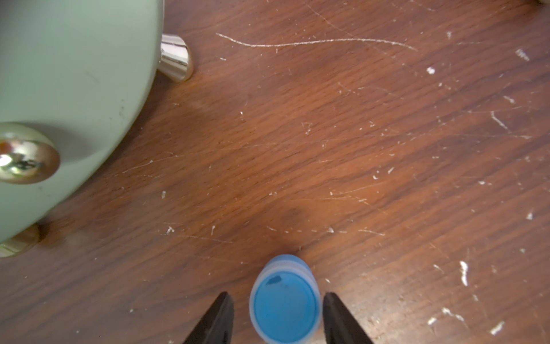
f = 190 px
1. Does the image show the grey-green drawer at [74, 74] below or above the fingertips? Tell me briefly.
The grey-green drawer at [74, 74] appears above the fingertips in the image.
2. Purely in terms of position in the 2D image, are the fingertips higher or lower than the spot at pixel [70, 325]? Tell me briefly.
In the 2D image, the fingertips appear higher than the spot at pixel [70, 325].
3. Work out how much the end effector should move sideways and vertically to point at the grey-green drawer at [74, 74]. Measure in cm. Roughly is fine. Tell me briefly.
You'd go 9 cm left and 9 cm up.
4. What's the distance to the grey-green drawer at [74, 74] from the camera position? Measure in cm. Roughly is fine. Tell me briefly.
Somewhere near 8 cm.
